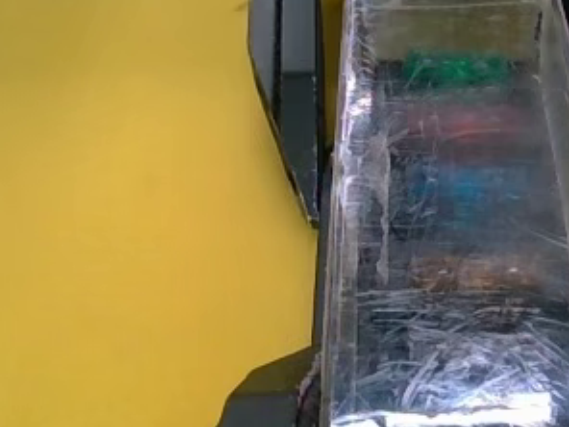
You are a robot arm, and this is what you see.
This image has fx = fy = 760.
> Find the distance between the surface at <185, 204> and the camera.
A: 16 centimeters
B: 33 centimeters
A
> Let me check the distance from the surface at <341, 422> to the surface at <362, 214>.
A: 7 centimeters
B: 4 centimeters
B
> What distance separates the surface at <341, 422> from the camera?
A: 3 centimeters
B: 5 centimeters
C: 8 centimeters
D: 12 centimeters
C
